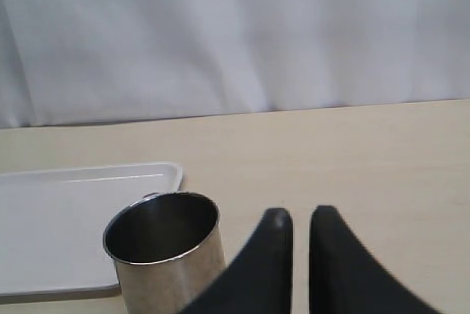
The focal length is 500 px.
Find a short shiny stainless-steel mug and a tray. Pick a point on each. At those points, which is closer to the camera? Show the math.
Short shiny stainless-steel mug: pixel (164, 241), depth ≈ 40.9 cm
Tray: pixel (31, 225), depth ≈ 51.7 cm
Comparison: 40.9 < 51.7
Closer to the camera: short shiny stainless-steel mug
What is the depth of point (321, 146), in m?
0.616
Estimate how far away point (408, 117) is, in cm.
66.5
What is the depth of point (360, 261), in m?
0.089
